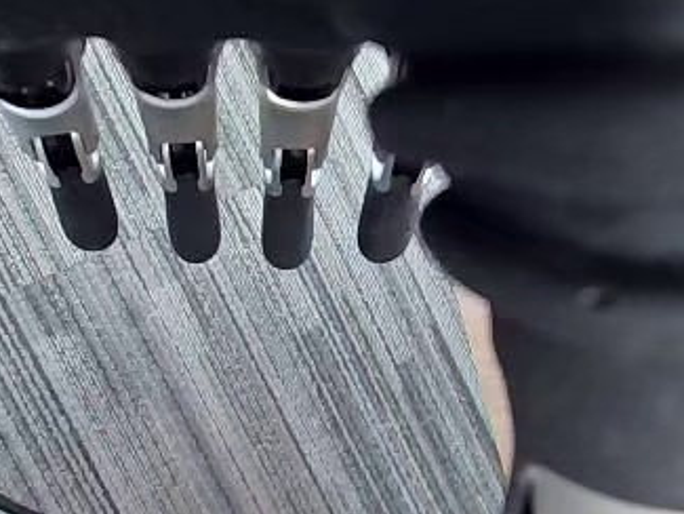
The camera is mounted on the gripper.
1. Check which of the spot at (291, 475) and the spot at (64, 491) is farther from the camera.
The spot at (291, 475)
2. I'd like the distance from the camera to the spot at (365, 298). No need to be exact.
0.65 m
3. the spot at (169, 424) vs the spot at (78, 146), which is further away
The spot at (169, 424)
